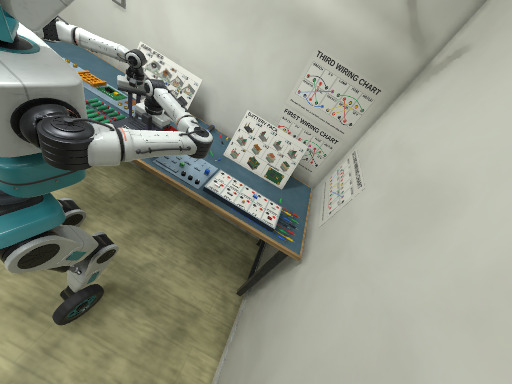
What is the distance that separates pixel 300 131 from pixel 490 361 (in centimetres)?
114.6

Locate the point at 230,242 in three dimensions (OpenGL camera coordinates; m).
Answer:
(-0.227, -0.450, -1.778)

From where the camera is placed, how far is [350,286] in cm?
57.7

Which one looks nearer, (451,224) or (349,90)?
(451,224)

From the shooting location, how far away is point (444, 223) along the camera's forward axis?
16.85 inches

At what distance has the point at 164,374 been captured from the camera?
3.494 feet

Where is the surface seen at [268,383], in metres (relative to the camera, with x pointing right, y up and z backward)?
(0.042, -0.646, -0.673)

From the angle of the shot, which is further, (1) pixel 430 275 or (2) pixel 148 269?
(2) pixel 148 269

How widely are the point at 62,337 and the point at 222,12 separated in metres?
1.83

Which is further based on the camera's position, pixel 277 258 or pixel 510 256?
pixel 277 258

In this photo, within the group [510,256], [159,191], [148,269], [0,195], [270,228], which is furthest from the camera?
[159,191]

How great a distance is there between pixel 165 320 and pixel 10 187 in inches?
42.09

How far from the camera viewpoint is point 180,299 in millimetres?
1324

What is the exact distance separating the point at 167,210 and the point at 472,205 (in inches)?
70.34

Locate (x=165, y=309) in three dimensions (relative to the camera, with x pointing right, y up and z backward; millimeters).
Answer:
(-568, -738, -1254)

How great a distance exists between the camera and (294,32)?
0.98 metres

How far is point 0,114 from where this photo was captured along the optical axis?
37.2cm

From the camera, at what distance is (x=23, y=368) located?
89.1 cm

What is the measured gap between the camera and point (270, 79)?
1134 millimetres

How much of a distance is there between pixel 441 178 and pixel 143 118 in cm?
98.1

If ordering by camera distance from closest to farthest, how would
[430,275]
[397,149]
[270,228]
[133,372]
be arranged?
[430,275]
[397,149]
[270,228]
[133,372]

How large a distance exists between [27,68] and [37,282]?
4.107 feet

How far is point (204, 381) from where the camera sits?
1.11 m
